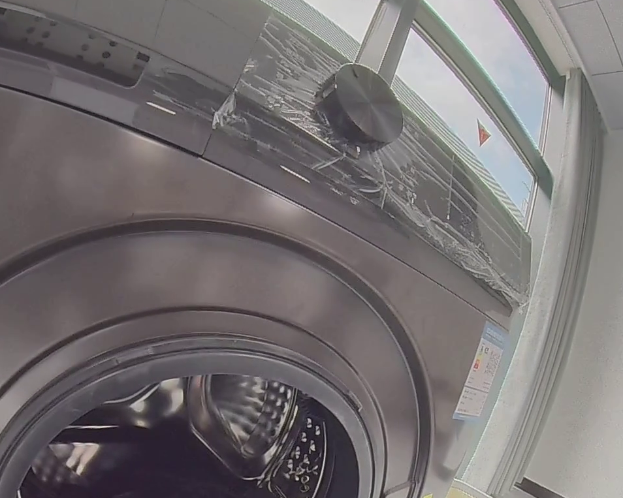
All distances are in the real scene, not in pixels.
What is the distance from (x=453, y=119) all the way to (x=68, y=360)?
168.2 centimetres

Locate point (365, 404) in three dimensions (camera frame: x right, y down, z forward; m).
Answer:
(0.044, 0.124, 0.252)

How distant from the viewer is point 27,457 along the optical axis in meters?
0.127

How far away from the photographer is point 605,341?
1.722 metres

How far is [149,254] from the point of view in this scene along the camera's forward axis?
0.173 m

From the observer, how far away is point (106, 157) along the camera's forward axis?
158 mm

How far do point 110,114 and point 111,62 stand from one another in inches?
1.11

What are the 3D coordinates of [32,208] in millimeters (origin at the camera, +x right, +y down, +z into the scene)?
(-134, -28, 140)

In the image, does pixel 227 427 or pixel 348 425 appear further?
pixel 227 427

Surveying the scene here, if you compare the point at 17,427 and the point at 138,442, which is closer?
the point at 17,427

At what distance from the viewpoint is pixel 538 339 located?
62.44 inches

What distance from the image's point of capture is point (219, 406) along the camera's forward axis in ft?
1.522

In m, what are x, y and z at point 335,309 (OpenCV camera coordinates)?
(0.017, 0.041, 0.234)

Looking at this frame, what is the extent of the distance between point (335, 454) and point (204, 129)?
28.1cm

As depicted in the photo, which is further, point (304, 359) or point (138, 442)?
point (138, 442)

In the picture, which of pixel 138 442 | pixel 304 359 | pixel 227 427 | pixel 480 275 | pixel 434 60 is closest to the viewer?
pixel 304 359

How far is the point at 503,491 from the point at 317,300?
2.238 m

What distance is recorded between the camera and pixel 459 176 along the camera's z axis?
11.64 inches

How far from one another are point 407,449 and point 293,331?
0.180 metres

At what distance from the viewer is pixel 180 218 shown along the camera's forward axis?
178 mm

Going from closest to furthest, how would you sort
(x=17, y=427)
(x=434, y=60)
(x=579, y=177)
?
(x=17, y=427)
(x=434, y=60)
(x=579, y=177)

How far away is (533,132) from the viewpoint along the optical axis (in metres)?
1.966

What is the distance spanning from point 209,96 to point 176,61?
0.99 inches
